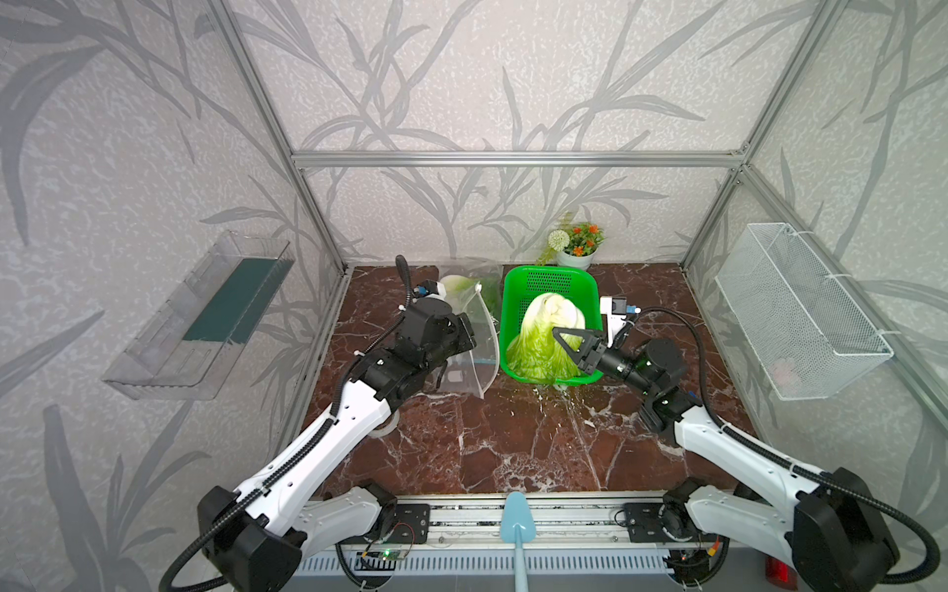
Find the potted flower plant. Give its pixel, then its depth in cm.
(575, 247), 110.2 cm
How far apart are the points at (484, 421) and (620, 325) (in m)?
0.427
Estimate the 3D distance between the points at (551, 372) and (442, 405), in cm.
36.2
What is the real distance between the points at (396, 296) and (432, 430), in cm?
45.1
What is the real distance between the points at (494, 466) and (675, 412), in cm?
42.8
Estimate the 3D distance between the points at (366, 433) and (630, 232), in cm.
100.7
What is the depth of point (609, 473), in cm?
81.7
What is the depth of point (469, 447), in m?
0.852
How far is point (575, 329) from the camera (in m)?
0.693
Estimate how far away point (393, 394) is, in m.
0.500
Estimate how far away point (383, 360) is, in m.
0.520
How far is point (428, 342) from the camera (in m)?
0.554
